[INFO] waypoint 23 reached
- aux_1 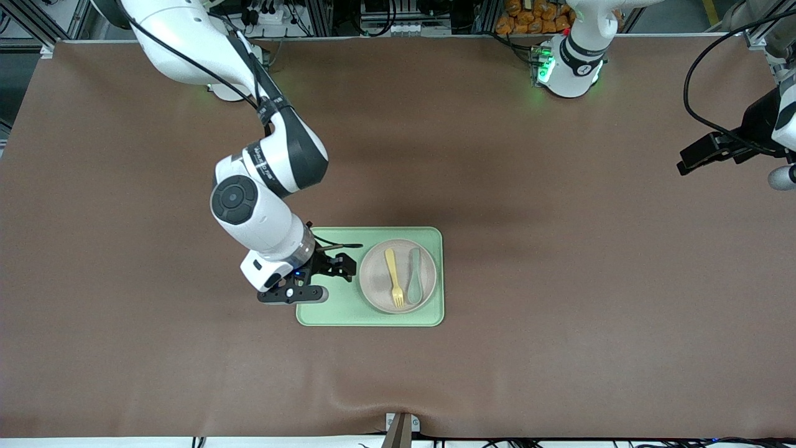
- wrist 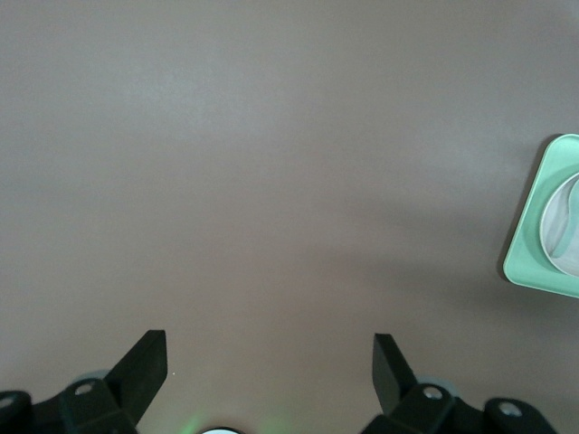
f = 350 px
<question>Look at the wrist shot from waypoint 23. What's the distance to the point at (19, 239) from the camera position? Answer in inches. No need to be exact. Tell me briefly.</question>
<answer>Depth: 25 in.</answer>
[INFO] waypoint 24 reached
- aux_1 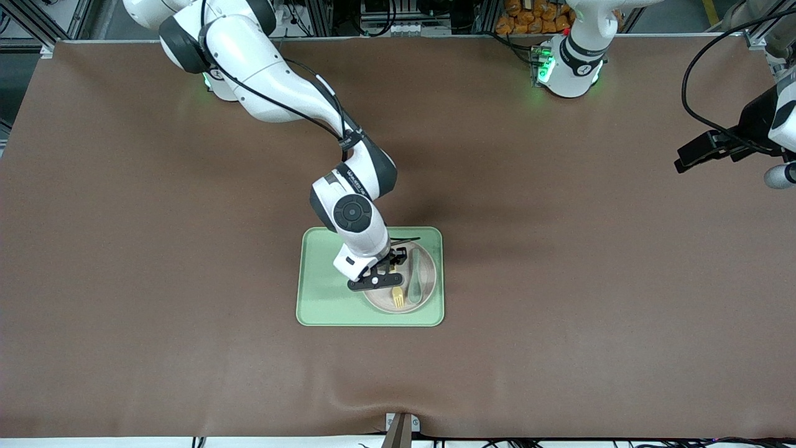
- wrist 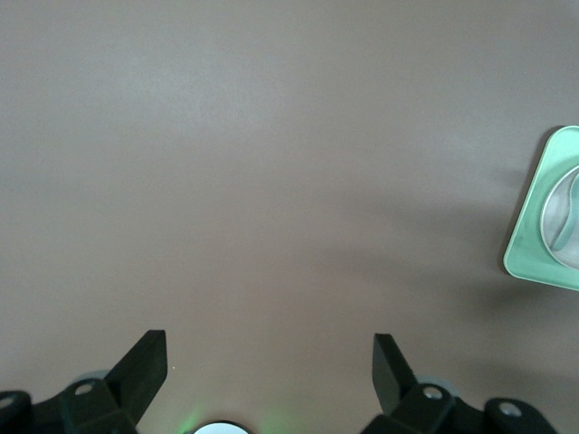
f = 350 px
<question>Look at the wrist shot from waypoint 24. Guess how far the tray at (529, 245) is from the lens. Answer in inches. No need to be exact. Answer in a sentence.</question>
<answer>I'd say 23 in.</answer>
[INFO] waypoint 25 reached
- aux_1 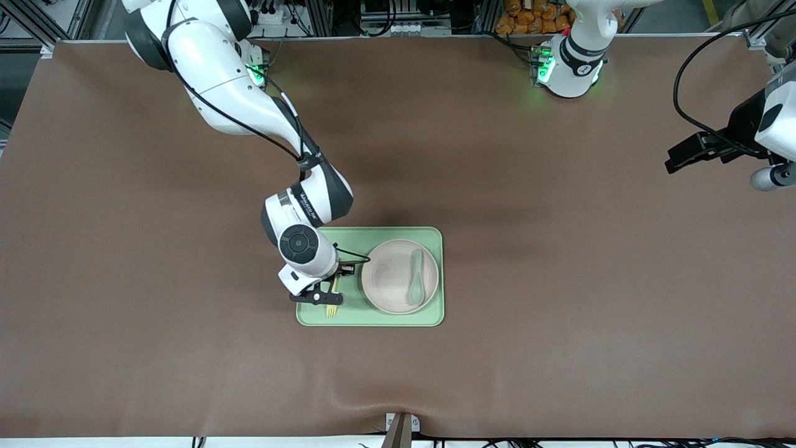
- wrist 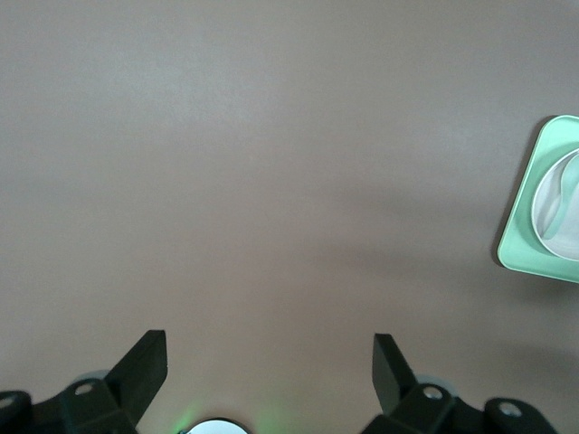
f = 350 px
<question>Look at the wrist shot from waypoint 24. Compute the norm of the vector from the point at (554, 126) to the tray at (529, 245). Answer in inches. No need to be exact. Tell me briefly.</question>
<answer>Straight line: 8 in.</answer>
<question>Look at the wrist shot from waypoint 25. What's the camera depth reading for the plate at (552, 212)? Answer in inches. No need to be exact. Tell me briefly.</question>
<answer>Roughly 23 in.</answer>
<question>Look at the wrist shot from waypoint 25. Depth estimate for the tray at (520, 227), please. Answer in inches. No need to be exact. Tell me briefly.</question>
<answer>Roughly 23 in from the viewpoint.</answer>
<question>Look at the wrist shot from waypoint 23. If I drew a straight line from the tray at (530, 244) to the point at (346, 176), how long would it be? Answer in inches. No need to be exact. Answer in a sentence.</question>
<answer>They're about 13 in apart.</answer>
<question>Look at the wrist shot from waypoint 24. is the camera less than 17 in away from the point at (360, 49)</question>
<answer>no</answer>
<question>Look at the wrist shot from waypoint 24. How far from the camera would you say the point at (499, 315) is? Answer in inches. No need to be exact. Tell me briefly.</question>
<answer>About 25 in from the camera.</answer>
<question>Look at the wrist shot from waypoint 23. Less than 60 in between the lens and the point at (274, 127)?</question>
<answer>yes</answer>
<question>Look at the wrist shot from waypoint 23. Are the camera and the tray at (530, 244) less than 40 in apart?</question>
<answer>yes</answer>
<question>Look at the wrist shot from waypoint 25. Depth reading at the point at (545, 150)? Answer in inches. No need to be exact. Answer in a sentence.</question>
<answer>That's 22 in.</answer>
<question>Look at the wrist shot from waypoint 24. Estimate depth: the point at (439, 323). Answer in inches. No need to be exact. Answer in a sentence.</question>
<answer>The camera is 25 in from the point at (439, 323).</answer>
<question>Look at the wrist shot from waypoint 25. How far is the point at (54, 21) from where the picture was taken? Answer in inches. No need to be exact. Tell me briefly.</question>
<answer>Maybe 22 in.</answer>
